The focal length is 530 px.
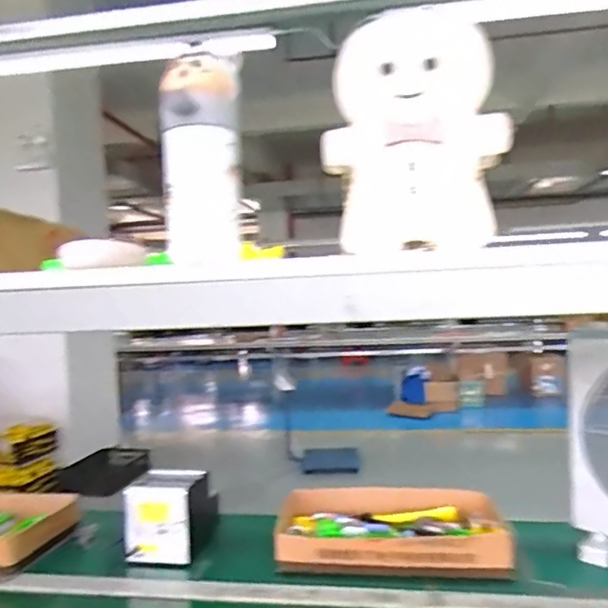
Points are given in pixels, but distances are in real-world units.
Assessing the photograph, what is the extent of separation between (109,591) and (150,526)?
0.391ft

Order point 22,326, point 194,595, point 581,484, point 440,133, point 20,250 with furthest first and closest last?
point 581,484 → point 194,595 → point 20,250 → point 22,326 → point 440,133

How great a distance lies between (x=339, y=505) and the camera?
108.9 centimetres

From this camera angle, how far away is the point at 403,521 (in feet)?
3.431

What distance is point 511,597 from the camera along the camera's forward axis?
2.774 feet

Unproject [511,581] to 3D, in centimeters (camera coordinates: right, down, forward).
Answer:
(34.4, 46.2, 88.0)

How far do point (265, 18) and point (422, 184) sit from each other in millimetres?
930

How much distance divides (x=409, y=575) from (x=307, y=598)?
0.178 m

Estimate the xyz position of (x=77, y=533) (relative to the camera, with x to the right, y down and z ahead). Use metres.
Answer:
(-0.463, 0.469, 1.082)

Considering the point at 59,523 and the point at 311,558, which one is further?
the point at 59,523

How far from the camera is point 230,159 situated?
51.5cm

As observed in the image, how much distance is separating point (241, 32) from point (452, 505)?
112.9 cm

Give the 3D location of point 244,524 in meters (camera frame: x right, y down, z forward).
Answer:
(-0.132, 0.493, 1.185)

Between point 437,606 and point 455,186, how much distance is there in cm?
70.7

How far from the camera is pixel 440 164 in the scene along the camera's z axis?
0.454 m

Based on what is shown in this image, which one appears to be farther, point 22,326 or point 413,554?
point 413,554

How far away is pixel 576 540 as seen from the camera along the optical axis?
1.009 m

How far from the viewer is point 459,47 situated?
0.440 metres

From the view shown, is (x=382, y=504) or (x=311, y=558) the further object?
(x=382, y=504)

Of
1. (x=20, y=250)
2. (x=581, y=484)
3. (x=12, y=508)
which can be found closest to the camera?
(x=20, y=250)

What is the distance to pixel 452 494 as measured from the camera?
1066mm

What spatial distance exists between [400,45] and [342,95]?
62mm

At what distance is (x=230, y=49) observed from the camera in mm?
1304
